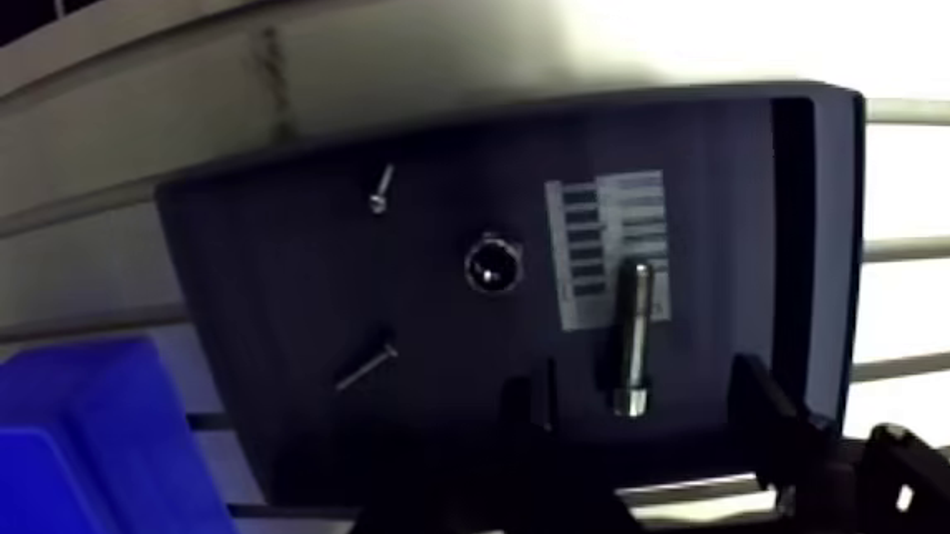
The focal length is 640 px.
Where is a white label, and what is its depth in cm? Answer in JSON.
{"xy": [605, 244], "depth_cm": 19.7}
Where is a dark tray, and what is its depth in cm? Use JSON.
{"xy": [299, 264], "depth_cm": 20.1}
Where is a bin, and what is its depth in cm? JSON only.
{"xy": [85, 481], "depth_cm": 16.9}
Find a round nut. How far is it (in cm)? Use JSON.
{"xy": [494, 264], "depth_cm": 19.4}
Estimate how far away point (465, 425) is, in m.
0.227
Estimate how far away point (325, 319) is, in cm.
20.9
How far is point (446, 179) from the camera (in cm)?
18.9
